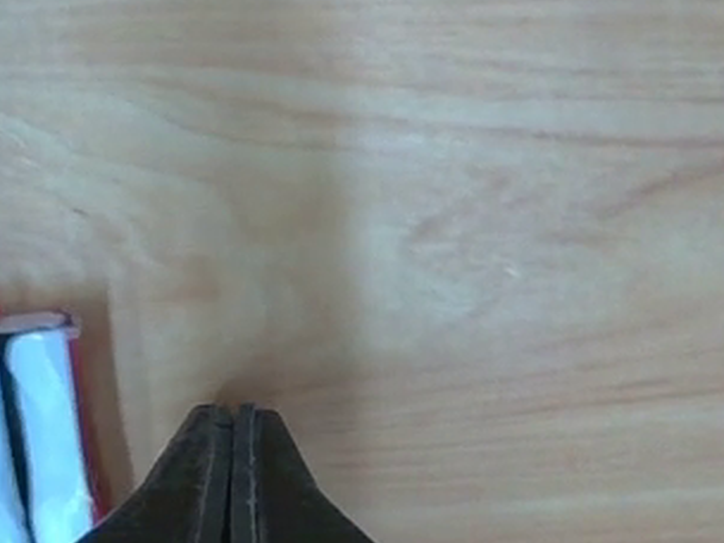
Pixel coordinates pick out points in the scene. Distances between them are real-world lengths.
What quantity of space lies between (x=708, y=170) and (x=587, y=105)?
0.064 feet

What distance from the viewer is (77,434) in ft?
0.454

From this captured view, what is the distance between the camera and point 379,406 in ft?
0.495

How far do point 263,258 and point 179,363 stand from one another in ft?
0.065

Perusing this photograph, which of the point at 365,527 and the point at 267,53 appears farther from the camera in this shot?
the point at 365,527

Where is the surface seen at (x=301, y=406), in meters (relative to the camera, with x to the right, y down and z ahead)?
(-0.009, 0.020, 0.149)

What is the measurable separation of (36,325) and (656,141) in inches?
3.46

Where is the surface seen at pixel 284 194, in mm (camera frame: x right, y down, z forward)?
(-11, -11, 141)

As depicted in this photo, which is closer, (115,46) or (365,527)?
(115,46)

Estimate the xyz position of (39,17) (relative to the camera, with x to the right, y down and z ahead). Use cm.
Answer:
(-4.2, -3.3, 13.1)

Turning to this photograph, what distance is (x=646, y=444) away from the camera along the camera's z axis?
157mm

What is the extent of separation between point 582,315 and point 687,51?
0.038 metres

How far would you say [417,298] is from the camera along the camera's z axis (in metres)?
0.147

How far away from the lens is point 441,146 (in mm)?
142

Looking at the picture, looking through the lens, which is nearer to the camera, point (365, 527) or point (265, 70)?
point (265, 70)

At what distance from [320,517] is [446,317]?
53 millimetres

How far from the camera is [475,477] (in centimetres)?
15.6

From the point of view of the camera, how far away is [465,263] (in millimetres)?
146

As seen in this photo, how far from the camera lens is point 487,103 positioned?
141 mm

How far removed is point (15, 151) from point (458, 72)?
0.198 feet

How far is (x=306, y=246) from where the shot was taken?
143 millimetres
